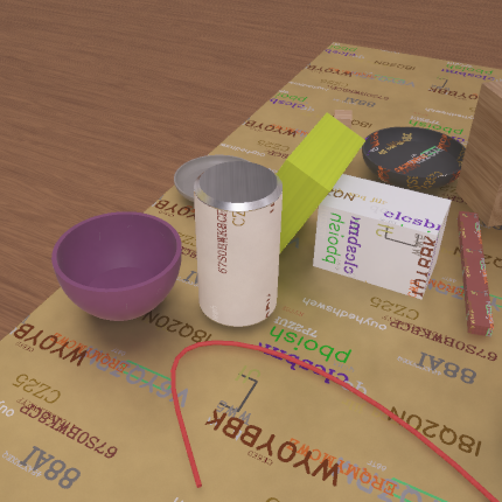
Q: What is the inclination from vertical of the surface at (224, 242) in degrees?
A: 0
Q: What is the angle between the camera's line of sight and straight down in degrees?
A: 51
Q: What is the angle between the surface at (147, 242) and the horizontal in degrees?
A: 70
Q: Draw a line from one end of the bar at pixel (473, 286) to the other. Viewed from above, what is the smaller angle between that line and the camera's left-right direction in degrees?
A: 78
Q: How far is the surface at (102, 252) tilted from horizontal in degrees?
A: 62
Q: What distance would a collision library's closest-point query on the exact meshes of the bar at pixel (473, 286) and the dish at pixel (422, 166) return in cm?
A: 5
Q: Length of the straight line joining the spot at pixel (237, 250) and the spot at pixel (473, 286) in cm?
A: 22
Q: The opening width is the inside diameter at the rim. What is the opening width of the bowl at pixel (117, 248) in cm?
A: 10
